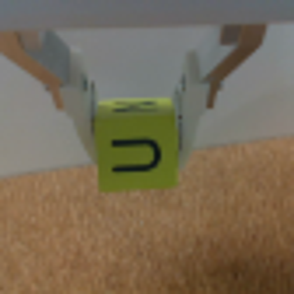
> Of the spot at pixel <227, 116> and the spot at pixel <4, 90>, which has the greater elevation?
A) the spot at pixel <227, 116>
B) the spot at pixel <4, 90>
B
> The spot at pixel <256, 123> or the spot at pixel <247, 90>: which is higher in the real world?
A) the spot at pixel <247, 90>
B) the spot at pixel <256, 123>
A
